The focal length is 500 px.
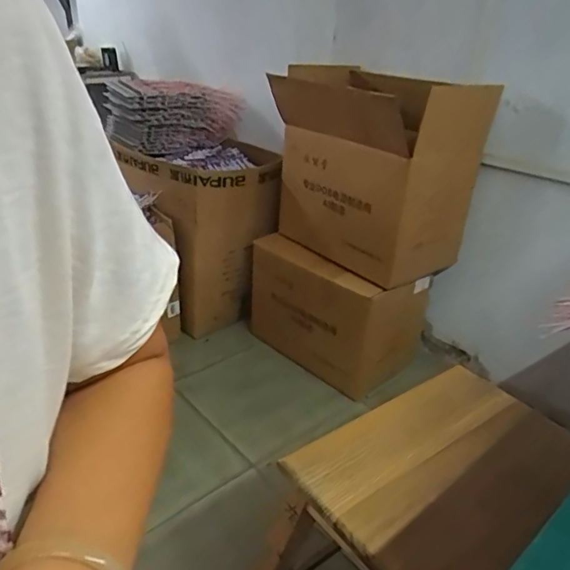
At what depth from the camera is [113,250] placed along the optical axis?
267 millimetres

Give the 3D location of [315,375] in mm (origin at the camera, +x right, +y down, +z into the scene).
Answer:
(91, 272, 1487)

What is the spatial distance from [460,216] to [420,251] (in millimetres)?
149

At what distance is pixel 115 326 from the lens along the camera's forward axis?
0.282 meters

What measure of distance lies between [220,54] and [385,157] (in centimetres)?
94.7

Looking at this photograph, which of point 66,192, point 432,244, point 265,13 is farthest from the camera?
point 265,13

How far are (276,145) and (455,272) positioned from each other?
27.28 inches

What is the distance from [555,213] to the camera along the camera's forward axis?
1122 mm

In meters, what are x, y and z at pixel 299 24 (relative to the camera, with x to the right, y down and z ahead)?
(0.045, -0.831, 1.585)

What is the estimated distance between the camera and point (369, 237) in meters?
1.292

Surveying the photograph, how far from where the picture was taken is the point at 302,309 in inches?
58.72

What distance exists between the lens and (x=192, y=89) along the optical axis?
177.7cm

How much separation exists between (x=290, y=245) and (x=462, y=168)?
0.512 metres

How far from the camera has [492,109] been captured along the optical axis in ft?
4.032

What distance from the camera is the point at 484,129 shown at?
1258 mm

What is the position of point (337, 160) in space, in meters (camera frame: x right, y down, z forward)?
(0.139, -0.329, 1.322)

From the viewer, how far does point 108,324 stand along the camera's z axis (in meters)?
0.279

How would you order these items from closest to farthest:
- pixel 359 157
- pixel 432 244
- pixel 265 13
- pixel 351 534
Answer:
pixel 351 534, pixel 359 157, pixel 432 244, pixel 265 13

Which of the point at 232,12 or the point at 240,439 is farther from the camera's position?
the point at 232,12

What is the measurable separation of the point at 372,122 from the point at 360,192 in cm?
17.6

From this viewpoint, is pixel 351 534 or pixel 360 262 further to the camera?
pixel 360 262

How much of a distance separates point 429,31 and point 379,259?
0.635 m

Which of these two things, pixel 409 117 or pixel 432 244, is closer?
pixel 409 117
